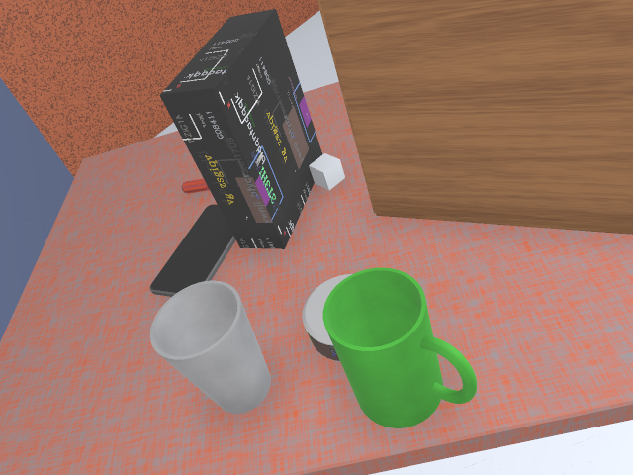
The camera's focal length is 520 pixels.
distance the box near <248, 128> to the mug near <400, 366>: 0.298 meters
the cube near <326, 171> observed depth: 0.663 meters
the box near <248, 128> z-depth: 0.539 meters
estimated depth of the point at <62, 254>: 0.743 meters
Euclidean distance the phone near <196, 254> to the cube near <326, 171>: 0.195 meters
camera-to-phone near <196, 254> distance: 0.646 meters
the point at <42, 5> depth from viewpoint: 2.327 meters
